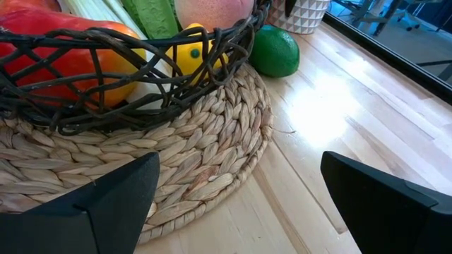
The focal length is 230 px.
If tape were laid horizontally from the left edge of the picture, which would it reach only using more tape, the yellow lemon or the lime? The lime
Swiping the lime away from the gripper: right or left, from the camera's view? Right
